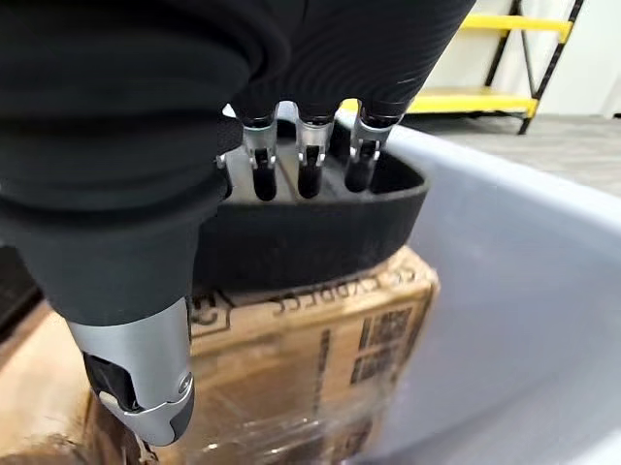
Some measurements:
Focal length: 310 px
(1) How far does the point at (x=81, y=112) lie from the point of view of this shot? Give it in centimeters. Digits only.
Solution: 4.4
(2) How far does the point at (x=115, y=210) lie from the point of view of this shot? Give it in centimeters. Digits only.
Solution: 5.5
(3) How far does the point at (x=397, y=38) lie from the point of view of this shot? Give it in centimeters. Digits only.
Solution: 6.7
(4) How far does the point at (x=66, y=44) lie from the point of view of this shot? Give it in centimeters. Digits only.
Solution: 3.7
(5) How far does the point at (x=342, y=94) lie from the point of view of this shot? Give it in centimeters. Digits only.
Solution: 8.5
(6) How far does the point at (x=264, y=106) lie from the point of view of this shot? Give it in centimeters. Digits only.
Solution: 9.4
